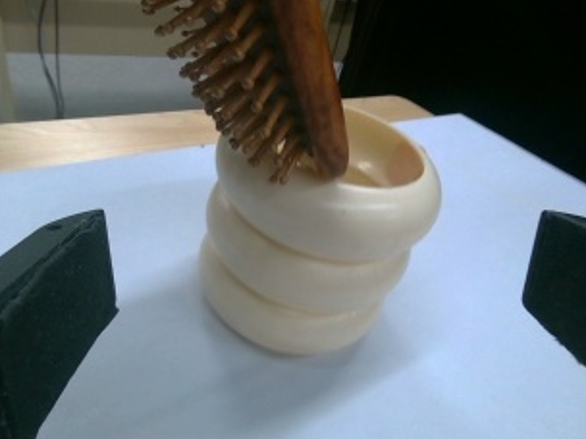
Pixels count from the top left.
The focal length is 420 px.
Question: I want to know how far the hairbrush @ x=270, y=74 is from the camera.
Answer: ~11.8 centimetres.

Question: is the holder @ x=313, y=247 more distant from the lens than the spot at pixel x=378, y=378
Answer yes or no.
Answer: No.

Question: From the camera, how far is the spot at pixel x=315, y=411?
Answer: ~19.3 centimetres.

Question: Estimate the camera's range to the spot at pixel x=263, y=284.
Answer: ~18.5 centimetres.

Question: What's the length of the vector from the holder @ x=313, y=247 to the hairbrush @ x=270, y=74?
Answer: ~7.3 centimetres.

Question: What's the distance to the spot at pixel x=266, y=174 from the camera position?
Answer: ~16.1 centimetres.

